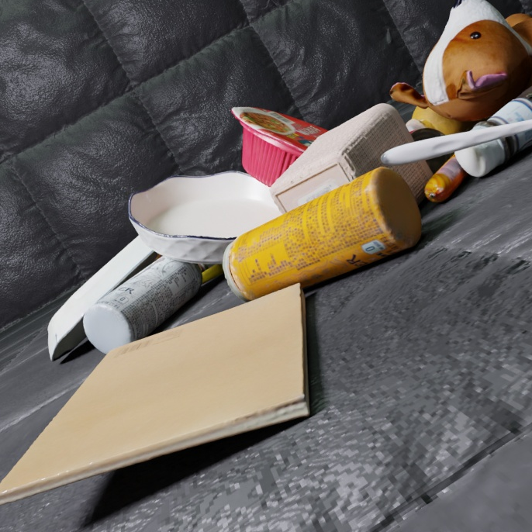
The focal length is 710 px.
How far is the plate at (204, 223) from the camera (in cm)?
82.6
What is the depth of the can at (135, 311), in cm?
75.0
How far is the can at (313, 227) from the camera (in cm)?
51.5
